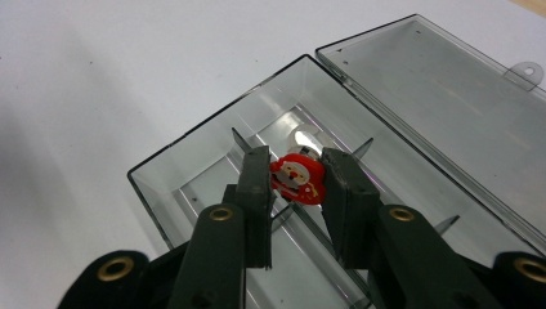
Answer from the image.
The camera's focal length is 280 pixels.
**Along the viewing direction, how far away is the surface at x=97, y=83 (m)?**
0.229 m

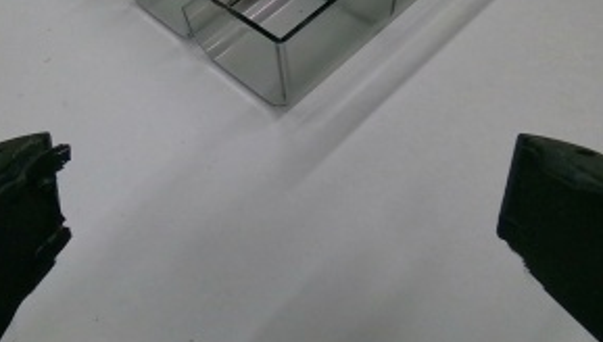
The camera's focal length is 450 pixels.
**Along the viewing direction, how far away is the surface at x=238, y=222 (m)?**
0.163 m

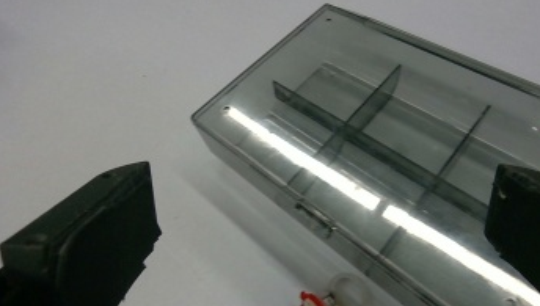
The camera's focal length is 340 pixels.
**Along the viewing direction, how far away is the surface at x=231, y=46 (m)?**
0.297 m

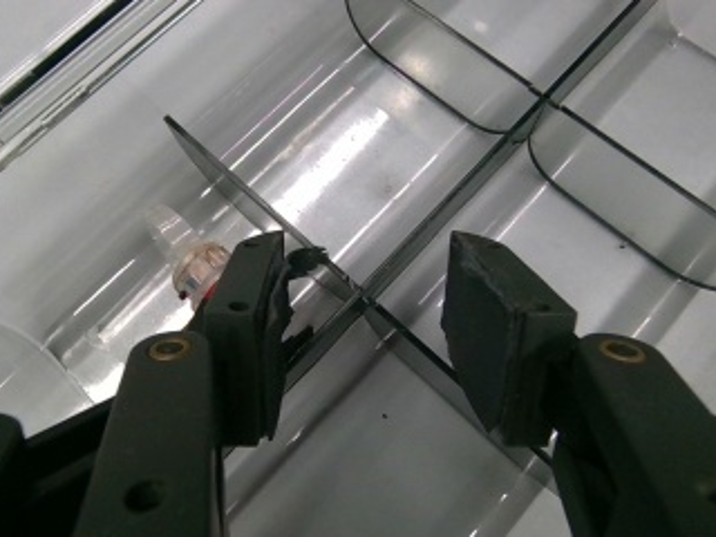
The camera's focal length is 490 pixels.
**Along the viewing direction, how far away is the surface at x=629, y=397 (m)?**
0.051 m

